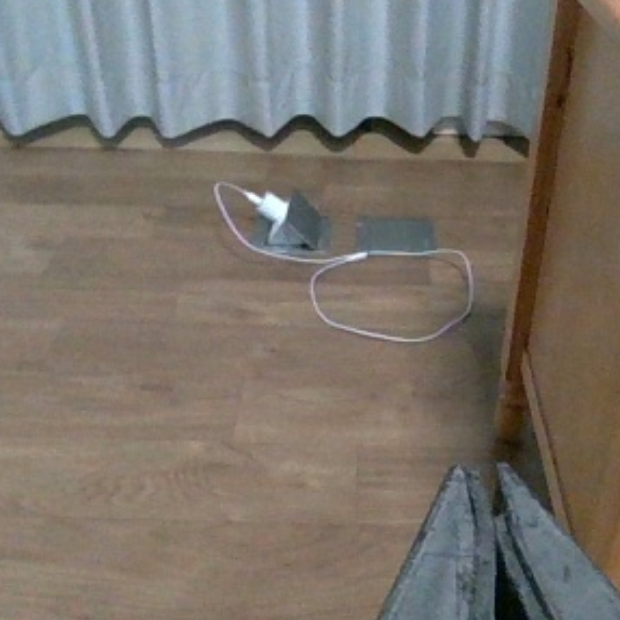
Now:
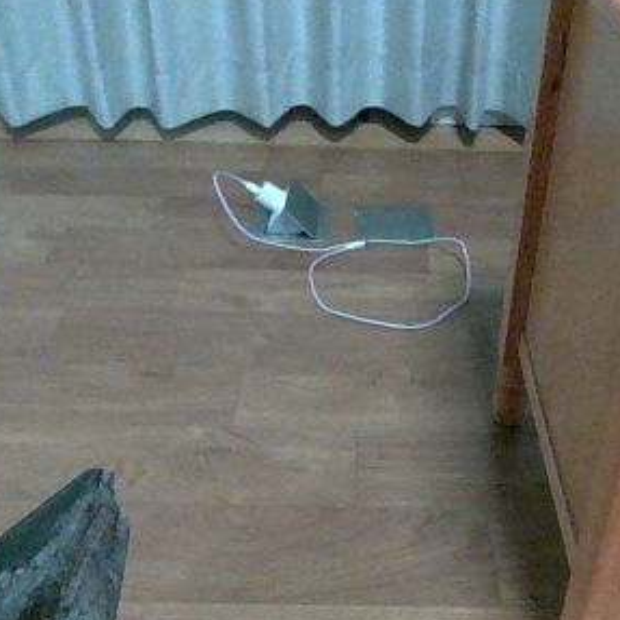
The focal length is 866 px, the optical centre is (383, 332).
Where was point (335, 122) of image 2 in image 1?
[337, 132]
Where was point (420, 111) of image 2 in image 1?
[422, 121]
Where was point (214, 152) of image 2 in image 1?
[216, 161]
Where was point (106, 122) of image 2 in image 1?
[108, 130]
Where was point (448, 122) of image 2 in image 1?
[450, 132]
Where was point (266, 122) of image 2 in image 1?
[268, 131]
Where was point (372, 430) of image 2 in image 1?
[373, 446]
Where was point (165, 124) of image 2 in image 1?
[166, 133]
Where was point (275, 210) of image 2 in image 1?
[276, 221]
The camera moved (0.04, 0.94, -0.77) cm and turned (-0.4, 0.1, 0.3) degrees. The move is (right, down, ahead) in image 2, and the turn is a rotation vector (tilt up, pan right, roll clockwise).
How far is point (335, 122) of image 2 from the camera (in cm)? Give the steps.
Same point in image 1: (337, 132)
Lens distortion: small
Without the rotation = (337, 132) rotated by (0.4, -0.1, -0.3) degrees = (334, 126)
Shift in y = 126 - 122 = 4 px, too small to triangulate
Depth by eye: about 164.4 cm
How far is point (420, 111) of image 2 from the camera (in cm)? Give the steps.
Same point in image 1: (422, 121)
Lens distortion: small
Without the rotation = (422, 121) rotated by (0.4, -0.1, -0.3) degrees = (419, 114)
Shift in y = 114 - 111 = 3 px, too small to triangulate
Depth by eye: about 163.2 cm
